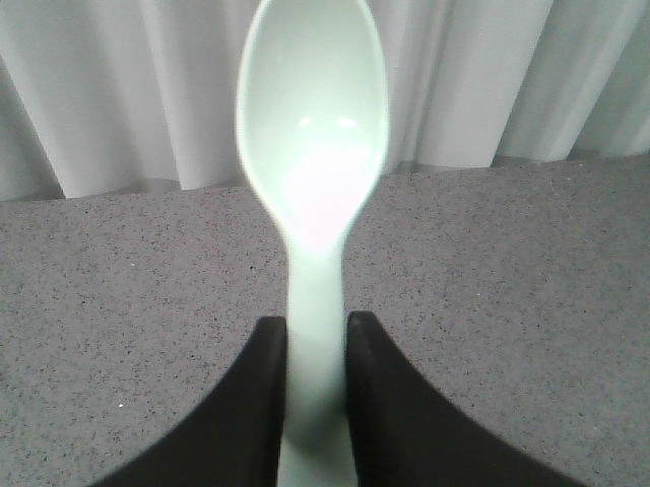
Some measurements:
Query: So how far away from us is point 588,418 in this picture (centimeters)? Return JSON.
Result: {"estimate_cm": 47.7}
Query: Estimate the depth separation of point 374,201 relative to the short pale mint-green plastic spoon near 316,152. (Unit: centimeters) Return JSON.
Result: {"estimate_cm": 54.6}
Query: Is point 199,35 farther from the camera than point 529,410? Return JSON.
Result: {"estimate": true}
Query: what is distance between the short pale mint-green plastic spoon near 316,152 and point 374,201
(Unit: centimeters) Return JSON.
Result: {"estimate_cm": 55.2}
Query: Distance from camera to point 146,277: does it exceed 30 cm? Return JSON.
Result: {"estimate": true}
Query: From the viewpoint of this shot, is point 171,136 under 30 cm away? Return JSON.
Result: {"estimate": false}
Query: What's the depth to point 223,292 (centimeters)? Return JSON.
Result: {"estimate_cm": 56.2}
